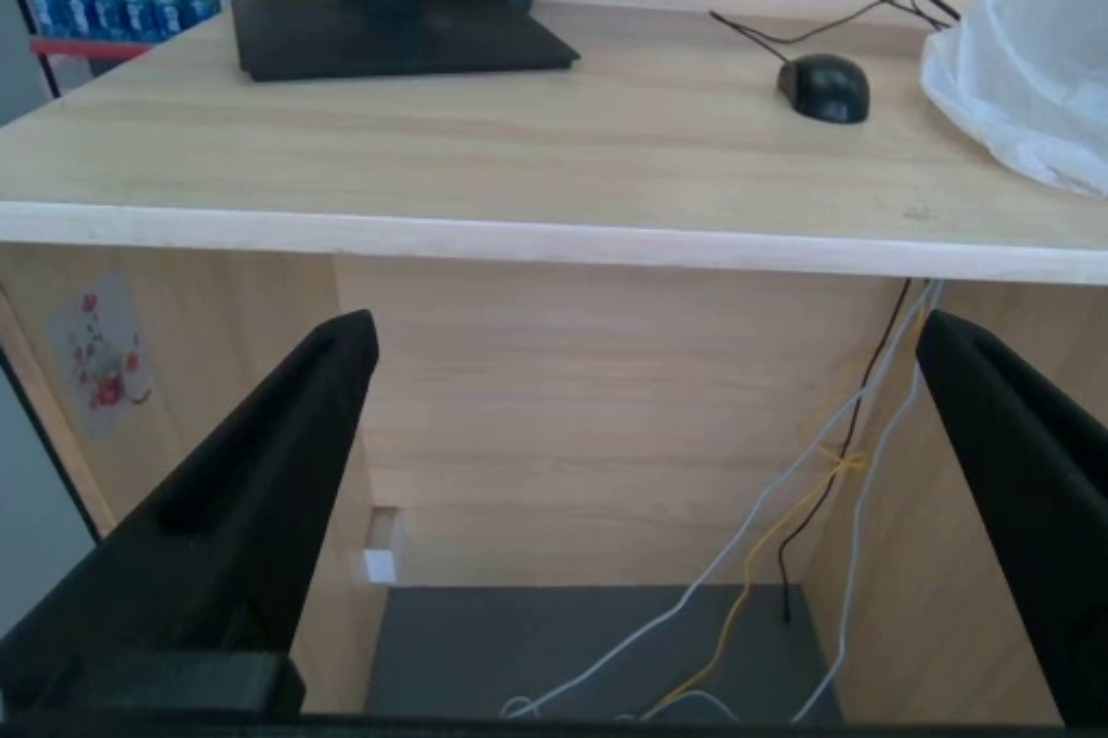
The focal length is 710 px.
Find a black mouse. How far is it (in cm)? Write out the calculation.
Pixel: (825, 85)
Edges: (780, 88), (868, 88)
Apparent span = 868 - 780 = 88 px
Physical span ≈ 5.9 cm
Distance from the camera = focal length × physical span / apparent span = 710 × 5.9 / 88 = 47.6 cm
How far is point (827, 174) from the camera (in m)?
0.390
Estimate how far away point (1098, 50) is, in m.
0.378
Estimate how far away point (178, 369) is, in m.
0.511
